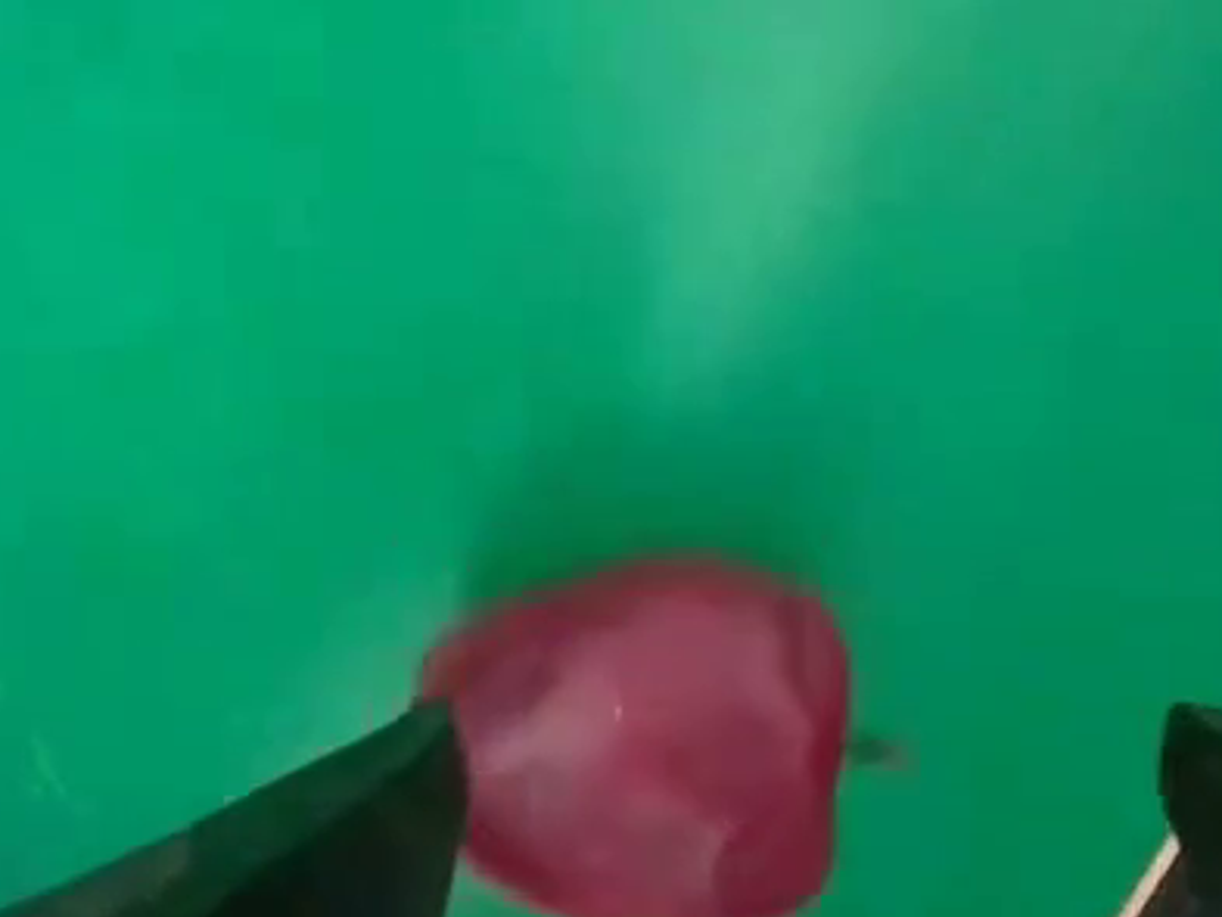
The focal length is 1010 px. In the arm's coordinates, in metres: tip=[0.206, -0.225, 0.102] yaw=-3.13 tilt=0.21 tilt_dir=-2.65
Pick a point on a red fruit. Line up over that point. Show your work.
Red fruit: at (645, 747)
Going straight down, the gripper lands at: (753, 640)
Gap right in the picture ≈ -0.017 m
Gap up in the picture ≈ -0.011 m
Picture right, in the arm's axes = (cos(yaw), sin(yaw)) = (cos(-3.13), sin(-3.13)) = (-1.000, -0.012)
Picture up, in the arm's axes = (-sin(yaw), cos(yaw)) = (0.012, -1.000)
Move = gap right · picture right + gap up · picture up = -0.017 · (-1.000, -0.012) + (-0.011) · (0.012, -1.000) = (0.017, 0.011) m
Target = tip + move = (0.206, -0.225) + (0.017, 0.011) = (0.223, -0.214) m
Distance to move = √(0.017² + 0.011²) = 0.02025 m
Lined up to begin with (within 0.02 m)? 0.02025 ≥ 0.02, so no
